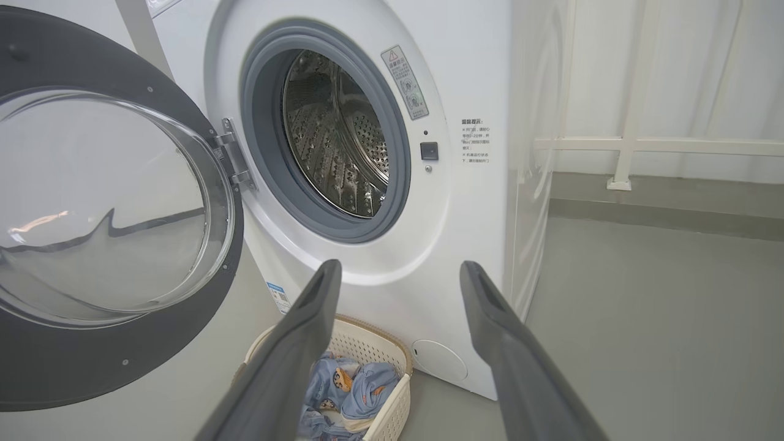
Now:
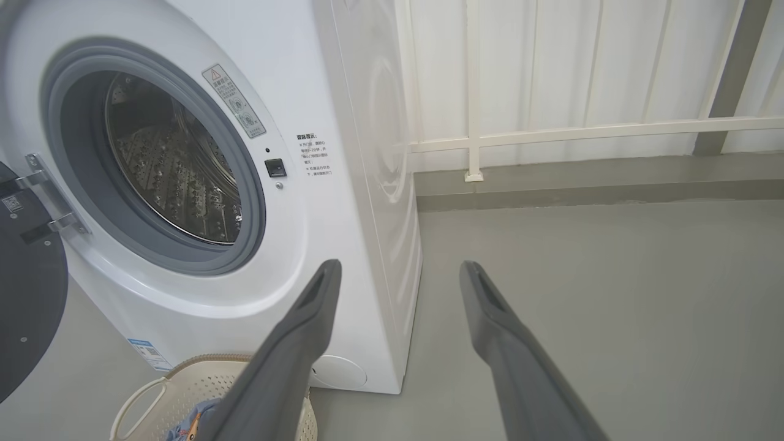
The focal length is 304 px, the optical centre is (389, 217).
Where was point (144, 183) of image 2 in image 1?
[300, 153]
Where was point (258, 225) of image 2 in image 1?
[398, 204]
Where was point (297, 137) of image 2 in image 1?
[462, 121]
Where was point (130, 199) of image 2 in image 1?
[290, 165]
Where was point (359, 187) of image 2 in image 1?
[512, 180]
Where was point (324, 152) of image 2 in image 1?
[487, 139]
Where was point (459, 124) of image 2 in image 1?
[610, 122]
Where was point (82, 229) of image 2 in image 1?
[252, 186]
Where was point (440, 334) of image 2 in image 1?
[554, 352]
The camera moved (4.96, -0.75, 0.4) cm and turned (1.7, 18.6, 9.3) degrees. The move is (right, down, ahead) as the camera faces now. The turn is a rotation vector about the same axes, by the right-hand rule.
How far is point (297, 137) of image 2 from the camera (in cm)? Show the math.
In image 1: (462, 121)
Lens distortion: small
Corrected for the turn = (462, 121) rotated by (-1.7, -18.6, -9.3) degrees = (347, 130)
Shift in x = 347 - 297 = 50 px
Pixels from centre = 347 - 389 = -42 px
Depth = (focal length * move right - pixels from centre * move ahead) / shift = (304 * 4.96 - (-42) * 0.4) / 50 = (1507.84 - (-16.8)) / 50 = 1524.64 / 50 = 30.5 cm
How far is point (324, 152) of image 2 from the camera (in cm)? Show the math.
In image 1: (487, 139)
Lens distortion: small
Corrected for the turn = (487, 139) rotated by (-1.7, -18.6, -9.3) degrees = (373, 145)
Shift in x = 373 - 324 = 49 px
Pixels from centre = 373 - 389 = -16 px
Depth = (focal length * move right - pixels from centre * move ahead) / shift = (304 * 4.96 - (-16) * 0.4) / 49 = (1507.84 - (-6.4)) / 49 = 1514.24 / 49 = 30.9 cm
